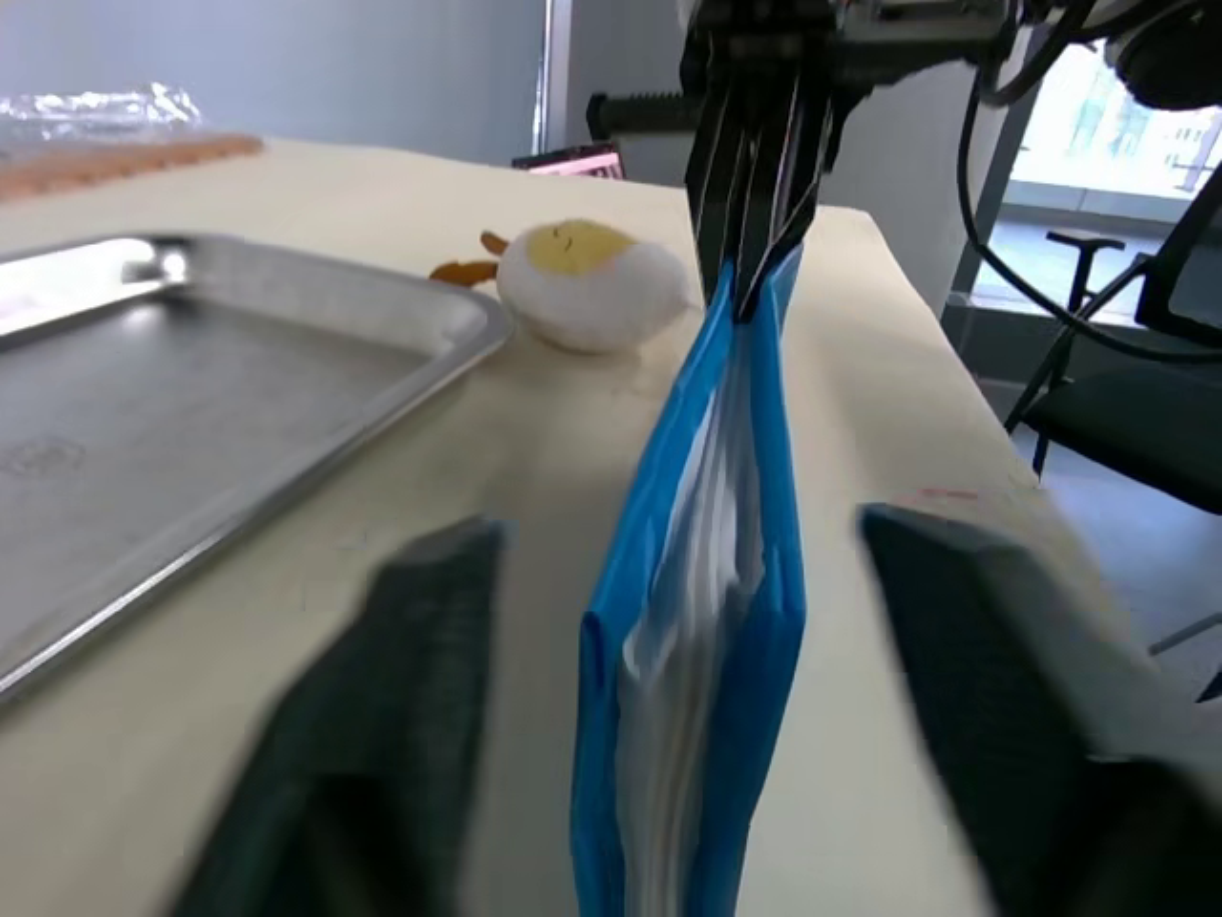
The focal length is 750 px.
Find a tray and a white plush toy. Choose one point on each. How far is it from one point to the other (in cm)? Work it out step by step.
Tray: at (188, 381), depth ≈ 29.1 cm
White plush toy: at (596, 291), depth ≈ 31.0 cm
Difference in the image plane ≈ 16.4 cm
Depth difference = 31.0 - 29.1 = 1.9 cm
Straight-line distance = √(difference in the image plane² + depth difference²) = √(16.4² + 1.9²) = 16.5 cm
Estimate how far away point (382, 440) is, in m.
0.256
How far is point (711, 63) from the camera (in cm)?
20.0
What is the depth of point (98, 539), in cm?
20.3
